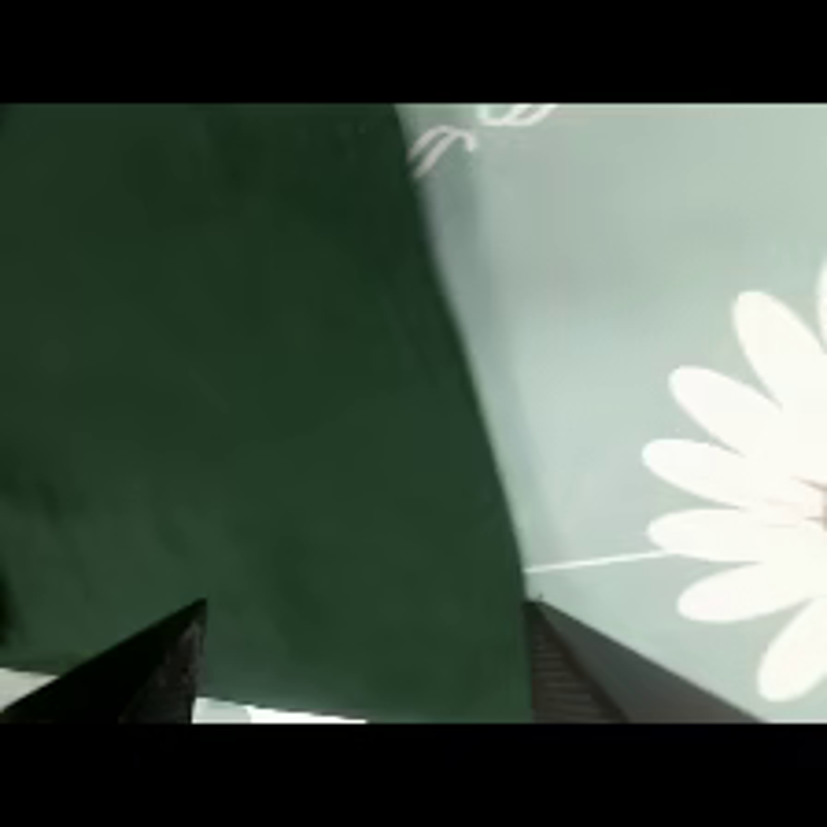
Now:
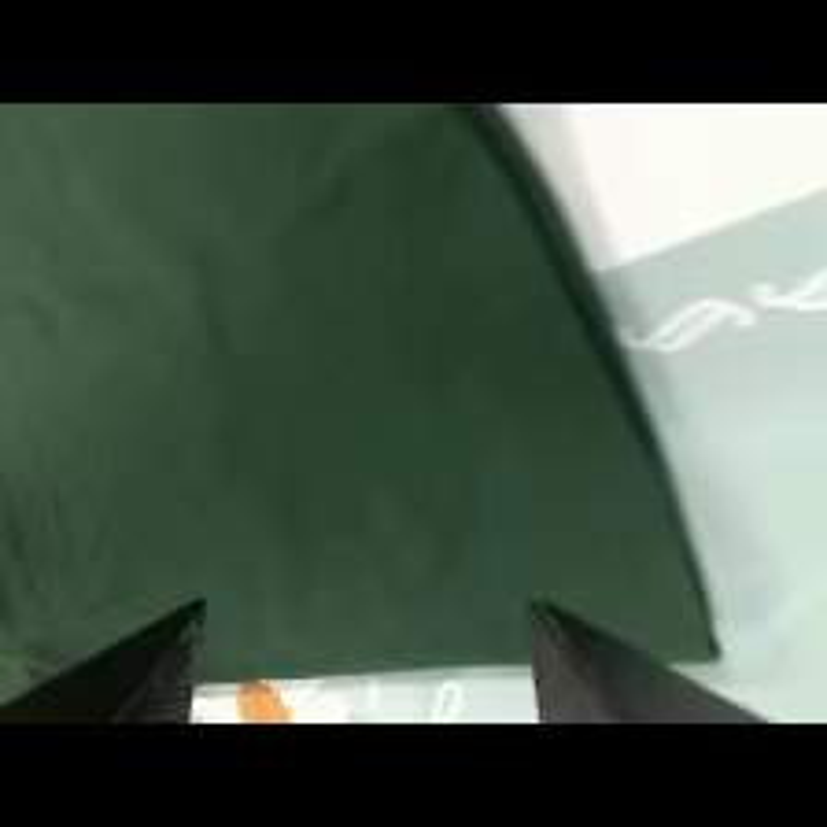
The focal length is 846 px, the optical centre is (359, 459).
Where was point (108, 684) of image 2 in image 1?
on the gripper
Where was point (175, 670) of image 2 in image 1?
on the gripper
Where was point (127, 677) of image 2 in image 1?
on the gripper
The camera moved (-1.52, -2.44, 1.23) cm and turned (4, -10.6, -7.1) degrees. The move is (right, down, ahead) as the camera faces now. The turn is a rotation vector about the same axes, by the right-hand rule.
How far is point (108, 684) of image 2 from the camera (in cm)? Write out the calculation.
In image 1: it moves with the camera, so can't triangulate
Depth: about 14.4 cm
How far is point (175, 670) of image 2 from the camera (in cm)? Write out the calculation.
In image 1: it moves with the camera, so can't triangulate
Depth: about 17.1 cm
